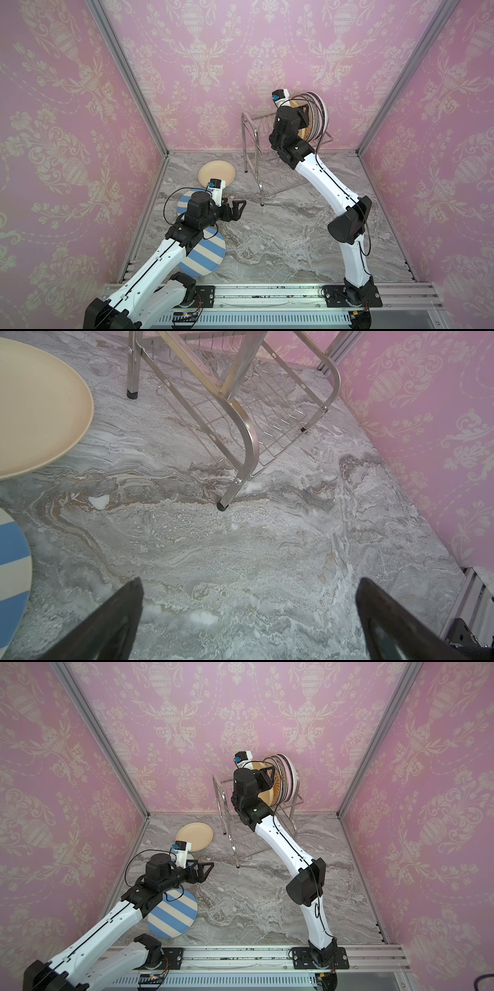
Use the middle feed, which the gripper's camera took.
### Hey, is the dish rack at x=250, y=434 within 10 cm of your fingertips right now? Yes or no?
no

